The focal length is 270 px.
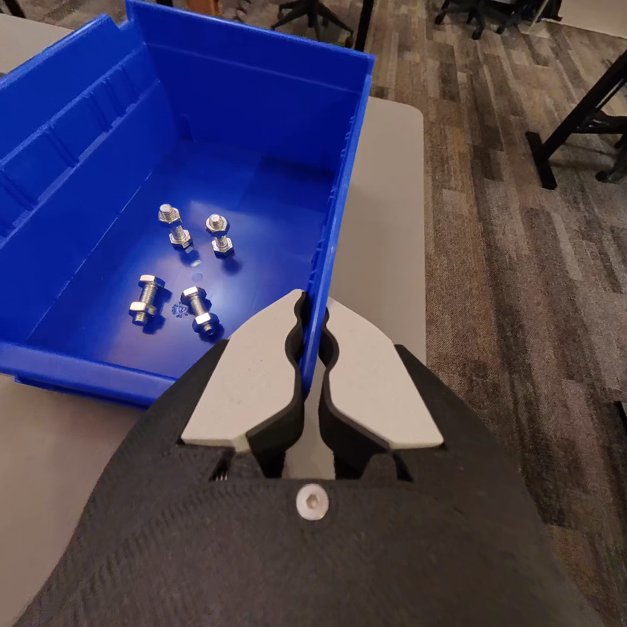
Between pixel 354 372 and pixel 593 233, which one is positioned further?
pixel 593 233

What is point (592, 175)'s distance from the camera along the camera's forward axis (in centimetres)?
173.1

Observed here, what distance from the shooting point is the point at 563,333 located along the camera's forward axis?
1168 mm

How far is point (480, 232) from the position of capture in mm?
1391

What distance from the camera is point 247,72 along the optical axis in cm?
24.1

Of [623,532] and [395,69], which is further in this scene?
[395,69]

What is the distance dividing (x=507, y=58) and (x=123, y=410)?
12.236 ft

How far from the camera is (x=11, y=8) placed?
3.983 ft

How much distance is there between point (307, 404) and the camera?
7.65 inches

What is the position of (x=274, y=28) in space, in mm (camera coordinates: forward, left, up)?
(2033, 297, 2147)

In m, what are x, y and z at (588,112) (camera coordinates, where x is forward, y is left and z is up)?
(1.467, -1.489, 1.086)

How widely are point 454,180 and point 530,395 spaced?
47.31 inches

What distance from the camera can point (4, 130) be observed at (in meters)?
0.160

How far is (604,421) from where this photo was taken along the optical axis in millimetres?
1014

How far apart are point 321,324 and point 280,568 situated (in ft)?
0.268

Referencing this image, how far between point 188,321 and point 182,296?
0.065ft

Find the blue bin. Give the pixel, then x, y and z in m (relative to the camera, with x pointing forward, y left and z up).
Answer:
(339, 187), at (0.153, -0.014, 0.071)
